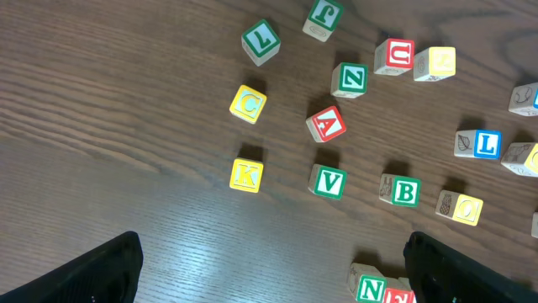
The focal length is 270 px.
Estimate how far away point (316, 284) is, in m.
0.316
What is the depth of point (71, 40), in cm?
29.2
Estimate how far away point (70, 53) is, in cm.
29.2
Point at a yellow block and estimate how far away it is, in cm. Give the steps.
Location: (249, 100)
Edge pixels: (241, 118), (255, 90)
Size in the image = √((255 - 241)² + (118 - 90)²) = 31 px
Physical size ≈ 3.1 cm
Distance from the camera = focal length × physical size / size in the image = 270 × 3.1 / 31 = 27.0 cm
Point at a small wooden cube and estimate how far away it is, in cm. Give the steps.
Location: (261, 40)
Edge pixels: (250, 28), (271, 56)
Size in the image = √((271 - 250)² + (56 - 28)²) = 35 px
Physical size ≈ 3.4 cm
Distance from the camera = focal length × physical size / size in the image = 270 × 3.4 / 35 = 26.2 cm
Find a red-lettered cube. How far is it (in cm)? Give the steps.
Location: (395, 51)
Edge pixels: (394, 39), (394, 75)
Size in the image = 75 - 39 = 36 px
Physical size ≈ 3.8 cm
Distance from the camera = focal length × physical size / size in the image = 270 × 3.8 / 36 = 28.5 cm
